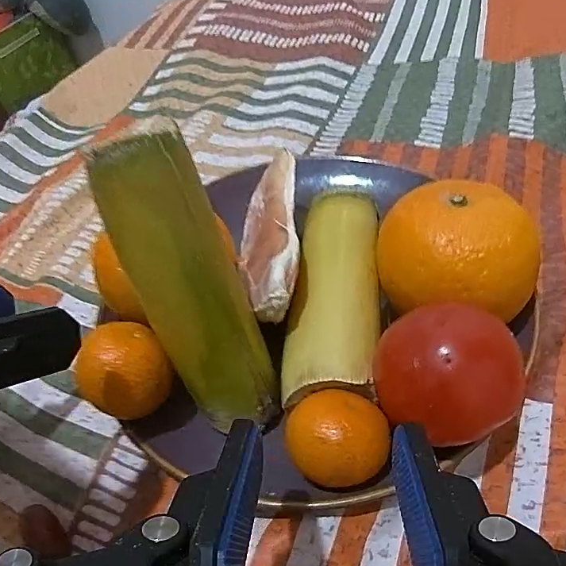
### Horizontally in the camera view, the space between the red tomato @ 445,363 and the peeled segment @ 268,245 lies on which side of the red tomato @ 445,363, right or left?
left

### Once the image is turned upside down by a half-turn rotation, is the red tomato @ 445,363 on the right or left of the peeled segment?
left

